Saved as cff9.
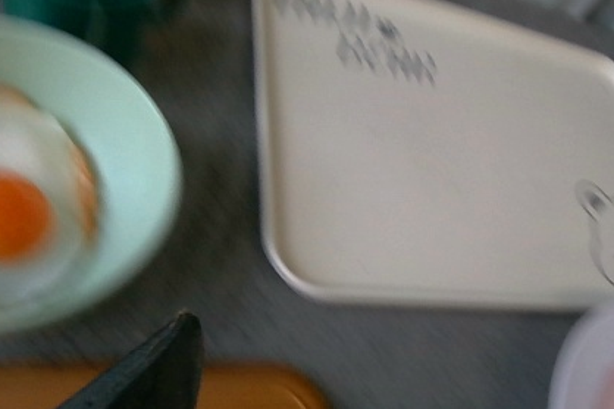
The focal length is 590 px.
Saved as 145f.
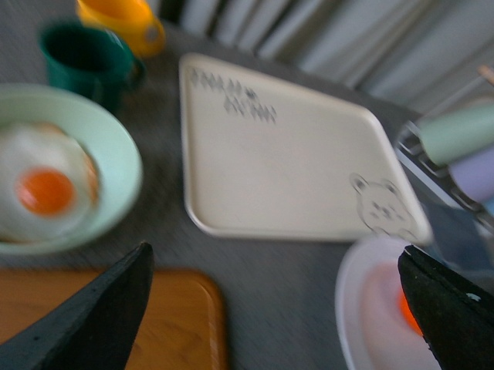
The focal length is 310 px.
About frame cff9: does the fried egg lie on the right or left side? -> Left
